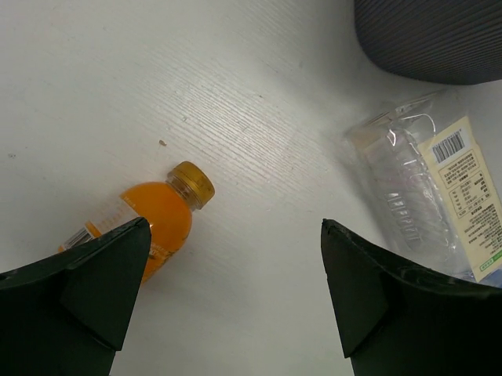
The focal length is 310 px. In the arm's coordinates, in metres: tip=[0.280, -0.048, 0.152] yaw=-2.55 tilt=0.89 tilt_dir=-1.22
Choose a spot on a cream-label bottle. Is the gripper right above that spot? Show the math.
Cream-label bottle: at (427, 192)
Going straight down, the gripper lands at: (203, 207)
Gap right in the image ≈ 0.179 m
Gap up in the image ≈ 0.012 m
Image right, in the arm's axes = (cos(yaw), sin(yaw)) = (cos(-2.55), sin(-2.55)) = (-0.830, -0.558)
Image up, in the arm's axes = (-sin(yaw), cos(yaw)) = (0.558, -0.830)
Move = gap right × image right + gap up × image up = 0.179 × (-0.830, -0.558) + 0.012 × (0.558, -0.830) = (-0.142, -0.110) m
New position = tip + move = (0.280, -0.048) + (-0.142, -0.110) = (0.138, -0.158) m
Distance to move = √((-0.142)² + (-0.110)²) = 0.180 m
Lined up (within 0.02 m)? 0.180 ≥ 0.02, so no
